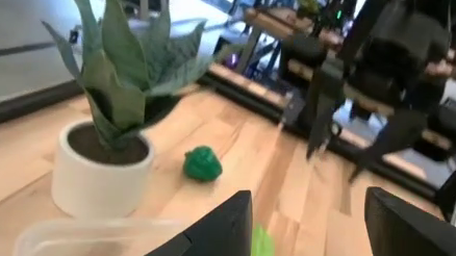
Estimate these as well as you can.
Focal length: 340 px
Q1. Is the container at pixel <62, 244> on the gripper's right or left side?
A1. Looks like left.

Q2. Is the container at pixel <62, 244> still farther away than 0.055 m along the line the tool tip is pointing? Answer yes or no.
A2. yes

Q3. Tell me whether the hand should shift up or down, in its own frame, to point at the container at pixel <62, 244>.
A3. It's down in the gripper's frame.

